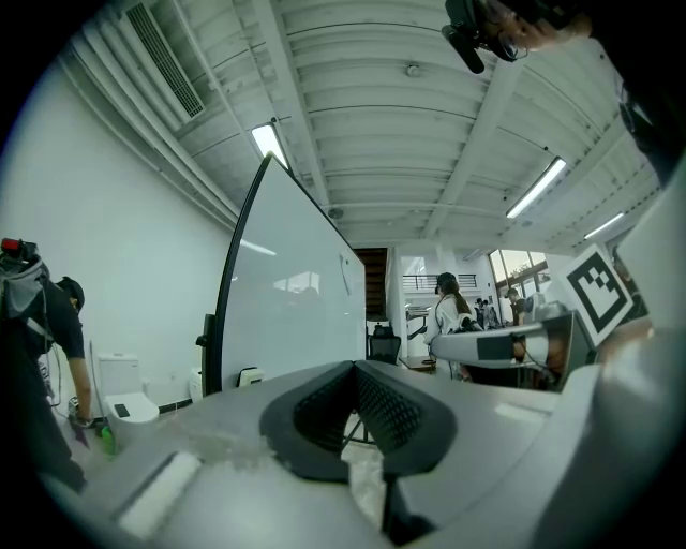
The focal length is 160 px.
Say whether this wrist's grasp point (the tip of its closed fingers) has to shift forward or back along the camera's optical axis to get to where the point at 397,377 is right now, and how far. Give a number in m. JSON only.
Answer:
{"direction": "back", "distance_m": 0.032}

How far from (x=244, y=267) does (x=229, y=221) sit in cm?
231.7

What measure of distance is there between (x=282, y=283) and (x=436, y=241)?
114.71 inches

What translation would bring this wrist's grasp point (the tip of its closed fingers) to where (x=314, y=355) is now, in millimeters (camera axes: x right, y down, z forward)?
(-144, 281, 532)

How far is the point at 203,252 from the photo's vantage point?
172.4cm

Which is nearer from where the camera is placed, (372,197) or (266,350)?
(266,350)

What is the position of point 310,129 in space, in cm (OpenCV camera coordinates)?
(-33.4, -136.6, 116.4)

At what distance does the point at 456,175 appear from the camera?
1.536m

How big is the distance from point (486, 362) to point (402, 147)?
2004mm

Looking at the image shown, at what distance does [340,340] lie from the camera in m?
0.883

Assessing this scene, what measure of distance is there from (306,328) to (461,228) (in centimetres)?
327.1

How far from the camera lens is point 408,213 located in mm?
2398

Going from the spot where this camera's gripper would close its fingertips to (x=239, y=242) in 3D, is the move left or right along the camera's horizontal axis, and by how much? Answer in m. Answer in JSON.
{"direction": "left", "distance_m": 0.281}

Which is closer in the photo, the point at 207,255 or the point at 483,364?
the point at 483,364

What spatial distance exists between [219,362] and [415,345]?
2.996 meters

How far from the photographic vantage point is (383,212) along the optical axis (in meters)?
2.413

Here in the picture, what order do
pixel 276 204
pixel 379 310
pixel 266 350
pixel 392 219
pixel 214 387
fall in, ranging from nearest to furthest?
pixel 214 387, pixel 266 350, pixel 276 204, pixel 392 219, pixel 379 310

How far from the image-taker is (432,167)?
1584mm

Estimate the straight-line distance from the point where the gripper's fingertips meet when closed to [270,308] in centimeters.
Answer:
42.0

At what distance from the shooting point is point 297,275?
23.34 inches

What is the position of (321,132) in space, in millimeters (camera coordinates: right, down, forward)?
(-253, -1433, 1274)

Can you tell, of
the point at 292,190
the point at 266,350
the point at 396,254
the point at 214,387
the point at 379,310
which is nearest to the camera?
the point at 214,387

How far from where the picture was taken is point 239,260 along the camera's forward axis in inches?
14.32

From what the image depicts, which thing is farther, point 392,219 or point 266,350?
point 392,219

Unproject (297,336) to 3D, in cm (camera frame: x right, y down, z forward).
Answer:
(-17.9, 21.6, 55.8)

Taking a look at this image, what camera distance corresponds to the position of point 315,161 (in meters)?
1.442

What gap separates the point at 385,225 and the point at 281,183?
98.57 inches
